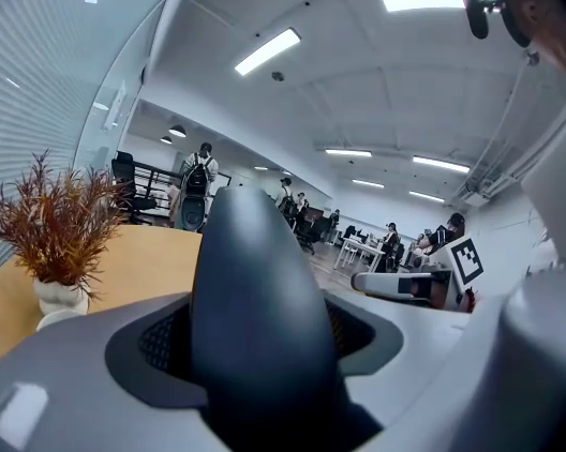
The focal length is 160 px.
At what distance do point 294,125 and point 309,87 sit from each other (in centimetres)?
191.3

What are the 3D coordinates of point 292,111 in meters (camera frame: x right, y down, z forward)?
(0.350, -3.352, 4.151)

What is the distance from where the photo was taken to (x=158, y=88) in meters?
1.817

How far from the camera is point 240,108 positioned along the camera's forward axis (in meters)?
3.347

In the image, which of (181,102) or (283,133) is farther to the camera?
(283,133)

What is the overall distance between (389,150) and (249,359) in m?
5.982

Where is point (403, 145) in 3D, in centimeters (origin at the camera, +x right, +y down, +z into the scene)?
(363.8, -229.6, 397.5)

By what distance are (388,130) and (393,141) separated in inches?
23.70

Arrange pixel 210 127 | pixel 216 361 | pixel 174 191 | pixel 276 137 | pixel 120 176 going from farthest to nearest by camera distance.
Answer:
1. pixel 276 137
2. pixel 210 127
3. pixel 174 191
4. pixel 120 176
5. pixel 216 361

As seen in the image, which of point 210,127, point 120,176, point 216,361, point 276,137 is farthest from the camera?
point 276,137

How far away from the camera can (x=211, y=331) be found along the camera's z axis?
0.061 m

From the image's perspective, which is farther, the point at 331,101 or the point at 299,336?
the point at 331,101

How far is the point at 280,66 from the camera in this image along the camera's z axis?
250.4 cm

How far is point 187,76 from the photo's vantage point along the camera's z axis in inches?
82.55

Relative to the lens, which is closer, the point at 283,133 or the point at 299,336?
the point at 299,336

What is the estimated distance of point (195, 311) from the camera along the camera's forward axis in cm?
6.5

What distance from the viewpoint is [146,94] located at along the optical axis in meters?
1.709

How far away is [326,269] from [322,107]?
4129mm

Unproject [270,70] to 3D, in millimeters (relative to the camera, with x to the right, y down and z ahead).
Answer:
(-158, -3362, 2616)

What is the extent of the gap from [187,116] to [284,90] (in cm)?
244.2

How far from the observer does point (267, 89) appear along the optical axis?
3.272m

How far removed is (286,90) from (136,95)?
329.3 centimetres

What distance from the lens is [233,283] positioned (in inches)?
2.96
